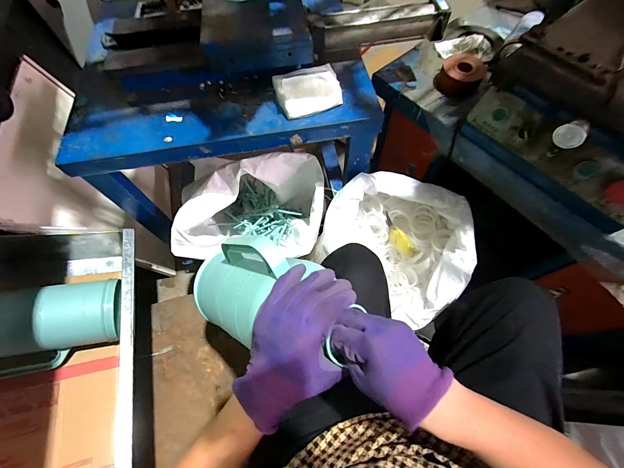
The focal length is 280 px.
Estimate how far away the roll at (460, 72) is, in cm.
68.8
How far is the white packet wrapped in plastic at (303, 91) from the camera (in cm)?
56.6
